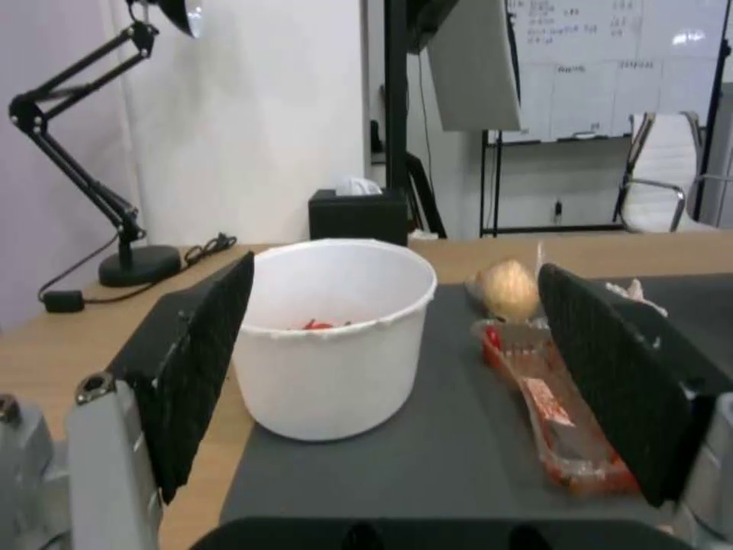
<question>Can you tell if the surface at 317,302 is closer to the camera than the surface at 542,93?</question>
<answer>Yes.</answer>
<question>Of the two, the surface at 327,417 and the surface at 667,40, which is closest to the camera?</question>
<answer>The surface at 327,417.</answer>
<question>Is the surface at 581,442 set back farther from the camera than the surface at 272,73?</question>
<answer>No.</answer>
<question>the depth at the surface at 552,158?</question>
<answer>117 inches.</answer>
